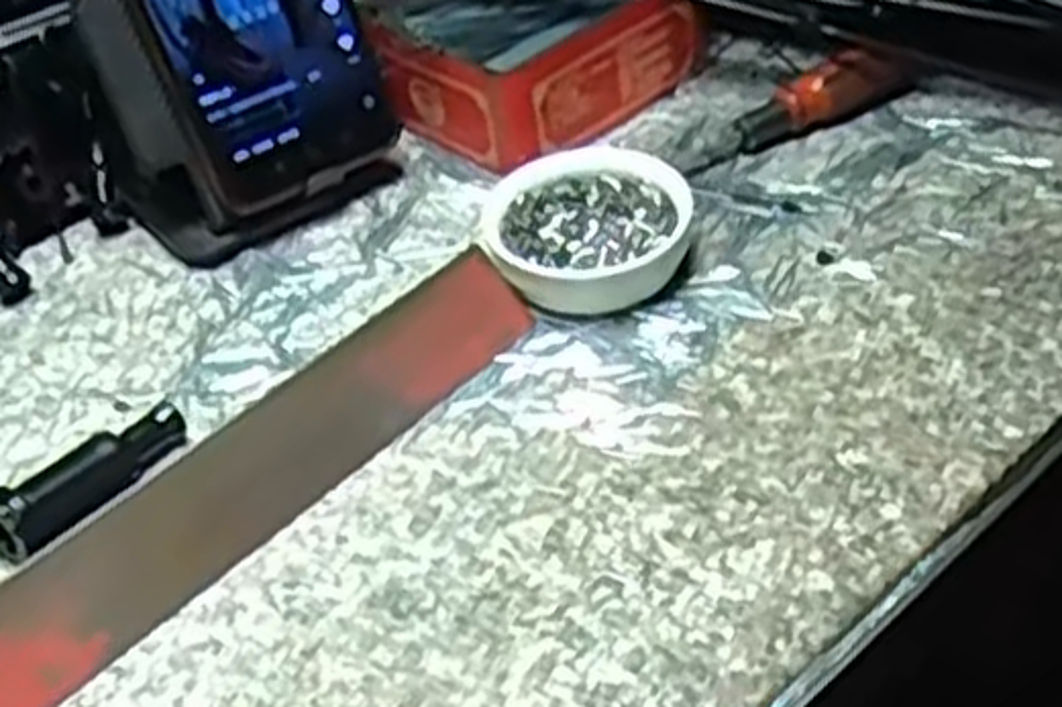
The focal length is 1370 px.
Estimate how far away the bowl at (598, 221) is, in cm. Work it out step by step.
Endpoints: (476, 231), (692, 231)
Actual size ≈ 7.6 cm
Apparent size = 692 − 476 = 216 px
Depth = focal length × actual size ÷ apparent size = 1370 × 7.6 ÷ 216 = 48.2 cm
